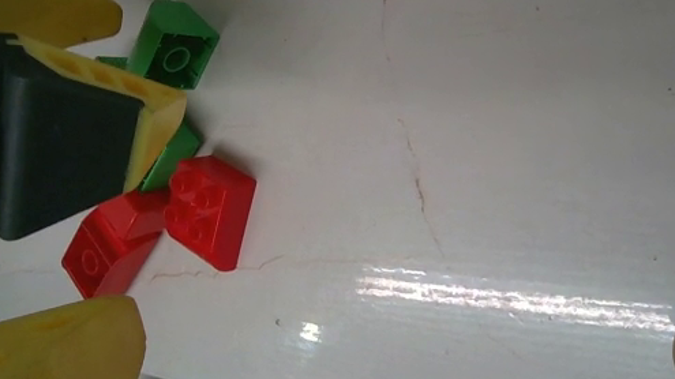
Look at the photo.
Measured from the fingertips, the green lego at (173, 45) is 19.0 cm away.
